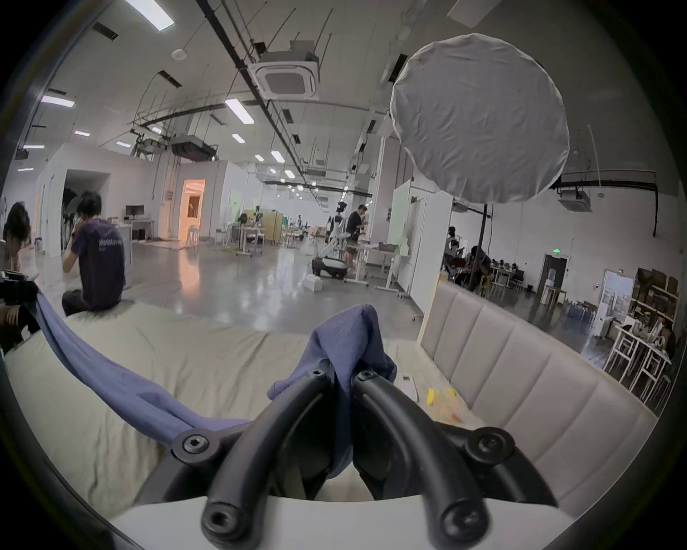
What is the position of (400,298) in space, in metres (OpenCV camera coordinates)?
(0.990, 0.403, 3.450)

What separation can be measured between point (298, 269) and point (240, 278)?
4.804 feet

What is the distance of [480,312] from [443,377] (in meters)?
0.311

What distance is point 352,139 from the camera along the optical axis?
235.59 inches

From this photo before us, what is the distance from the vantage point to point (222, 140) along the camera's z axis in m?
5.351

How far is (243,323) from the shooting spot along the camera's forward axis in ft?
6.017

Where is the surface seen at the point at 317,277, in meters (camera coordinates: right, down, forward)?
(-0.421, 0.042, 3.216)

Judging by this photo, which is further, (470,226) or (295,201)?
(470,226)

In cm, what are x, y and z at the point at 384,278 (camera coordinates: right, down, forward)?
(95.3, 7.0, 467.6)

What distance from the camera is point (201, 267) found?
337.8 cm

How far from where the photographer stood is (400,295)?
3509 millimetres

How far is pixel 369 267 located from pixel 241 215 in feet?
13.354

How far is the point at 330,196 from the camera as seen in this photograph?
6671 millimetres

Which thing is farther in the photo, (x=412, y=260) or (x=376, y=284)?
(x=376, y=284)

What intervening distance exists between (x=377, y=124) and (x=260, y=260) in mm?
5328

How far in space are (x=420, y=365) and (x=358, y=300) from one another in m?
2.254

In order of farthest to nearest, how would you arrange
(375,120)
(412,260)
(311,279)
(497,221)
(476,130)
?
(497,221) → (375,120) → (412,260) → (311,279) → (476,130)

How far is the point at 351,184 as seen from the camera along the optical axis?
670.6 centimetres

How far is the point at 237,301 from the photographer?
2.299 m

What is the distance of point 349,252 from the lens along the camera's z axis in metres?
4.423

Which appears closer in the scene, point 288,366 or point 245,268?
point 288,366

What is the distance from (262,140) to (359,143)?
11.568 feet

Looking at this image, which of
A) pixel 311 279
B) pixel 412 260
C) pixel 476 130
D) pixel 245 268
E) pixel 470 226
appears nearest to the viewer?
pixel 476 130
